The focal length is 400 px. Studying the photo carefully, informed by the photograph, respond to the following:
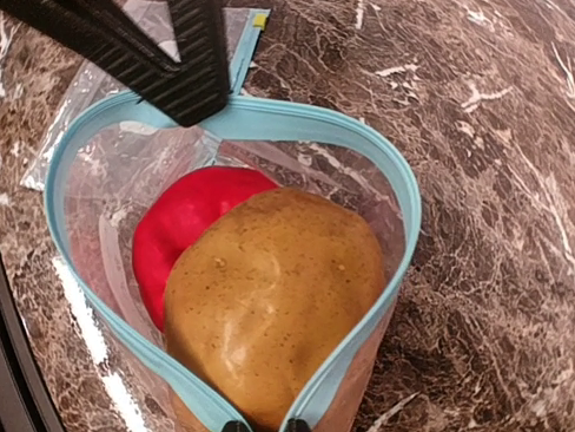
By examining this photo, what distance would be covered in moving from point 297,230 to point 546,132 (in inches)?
11.51

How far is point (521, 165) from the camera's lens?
0.272 m

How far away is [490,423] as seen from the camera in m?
0.196

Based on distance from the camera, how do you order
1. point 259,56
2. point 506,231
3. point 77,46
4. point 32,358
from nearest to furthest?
point 77,46
point 32,358
point 506,231
point 259,56

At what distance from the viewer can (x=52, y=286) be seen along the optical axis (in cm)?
21.0

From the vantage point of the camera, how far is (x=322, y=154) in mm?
260

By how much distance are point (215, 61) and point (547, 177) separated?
0.282 metres

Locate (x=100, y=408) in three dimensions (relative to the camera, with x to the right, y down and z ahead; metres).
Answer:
(-0.100, 0.104, 0.185)

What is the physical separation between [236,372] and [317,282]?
30 mm

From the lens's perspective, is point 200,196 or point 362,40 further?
point 362,40

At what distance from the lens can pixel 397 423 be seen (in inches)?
7.68

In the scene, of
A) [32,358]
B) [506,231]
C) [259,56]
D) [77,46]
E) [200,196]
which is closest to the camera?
[77,46]

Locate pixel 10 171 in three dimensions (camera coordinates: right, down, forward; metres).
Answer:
(-0.196, -0.033, 0.239)

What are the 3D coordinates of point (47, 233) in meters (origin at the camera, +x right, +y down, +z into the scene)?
(-0.150, 0.010, 0.223)

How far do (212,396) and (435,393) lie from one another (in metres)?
0.161

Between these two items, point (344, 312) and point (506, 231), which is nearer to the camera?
point (344, 312)

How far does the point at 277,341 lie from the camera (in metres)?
0.095

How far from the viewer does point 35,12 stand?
3.10 inches

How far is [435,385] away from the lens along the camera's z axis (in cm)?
20.5

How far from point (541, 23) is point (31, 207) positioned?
519 millimetres

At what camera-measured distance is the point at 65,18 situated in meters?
0.081

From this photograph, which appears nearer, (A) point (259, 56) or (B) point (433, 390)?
(B) point (433, 390)

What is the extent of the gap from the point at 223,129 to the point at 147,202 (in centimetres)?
14.0
